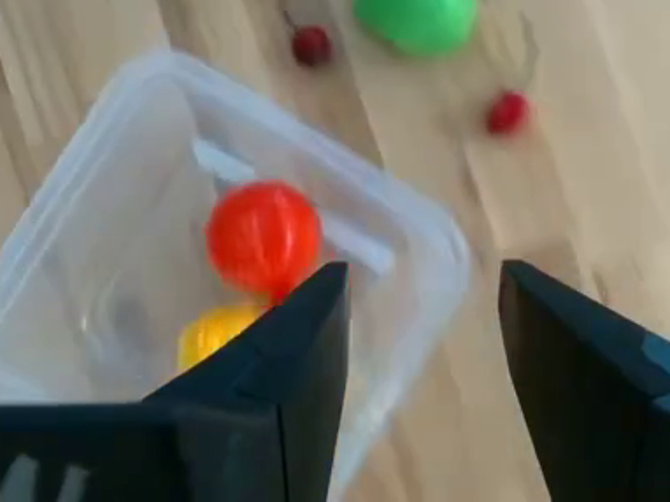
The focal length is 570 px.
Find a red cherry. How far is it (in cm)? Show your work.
Pixel: (509, 109)
Opposite edges: (500, 134), (515, 91)
Size in pixels = √((515 − 500)² + (134 − 91)²) = 46 px
Physical size ≈ 2.3 cm
Depth = focal length × physical size ÷ size in pixels = 570 × 2.3 ÷ 46 = 28.5 cm
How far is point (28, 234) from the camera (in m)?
0.292
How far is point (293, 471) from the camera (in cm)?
6.6
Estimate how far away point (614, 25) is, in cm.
29.7
